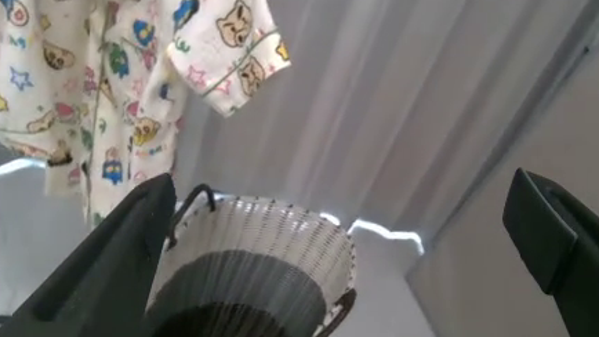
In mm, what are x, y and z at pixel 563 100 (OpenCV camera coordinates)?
(808, -209, 1356)

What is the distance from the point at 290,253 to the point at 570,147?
0.904m

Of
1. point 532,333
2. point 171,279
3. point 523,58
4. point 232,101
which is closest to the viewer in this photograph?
point 232,101

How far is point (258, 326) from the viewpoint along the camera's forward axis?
3.434ft

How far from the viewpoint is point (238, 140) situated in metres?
1.519

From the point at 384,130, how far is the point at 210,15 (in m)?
1.114

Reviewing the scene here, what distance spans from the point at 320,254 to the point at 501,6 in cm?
97.6

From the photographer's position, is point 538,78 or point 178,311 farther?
point 538,78

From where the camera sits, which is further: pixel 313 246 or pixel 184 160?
pixel 184 160

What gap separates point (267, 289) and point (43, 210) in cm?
74.7

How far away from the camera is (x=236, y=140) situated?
151.9 cm

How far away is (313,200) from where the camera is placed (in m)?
1.706

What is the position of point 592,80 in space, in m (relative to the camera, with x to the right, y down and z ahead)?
(0.851, -0.254, 1.285)

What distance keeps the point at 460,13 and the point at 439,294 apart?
3.011ft

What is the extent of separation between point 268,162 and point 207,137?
23.0 centimetres

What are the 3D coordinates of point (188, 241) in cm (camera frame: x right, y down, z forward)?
(-20.7, 13.5, 82.5)

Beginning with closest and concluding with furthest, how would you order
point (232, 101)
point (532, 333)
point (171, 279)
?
point (232, 101) → point (171, 279) → point (532, 333)

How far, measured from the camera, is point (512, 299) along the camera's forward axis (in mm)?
1254

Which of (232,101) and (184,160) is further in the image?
(184,160)

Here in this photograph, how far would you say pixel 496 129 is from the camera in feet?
5.272

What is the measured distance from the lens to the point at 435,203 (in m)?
1.762

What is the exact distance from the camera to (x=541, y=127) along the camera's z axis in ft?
4.595

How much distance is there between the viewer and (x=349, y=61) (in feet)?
4.605
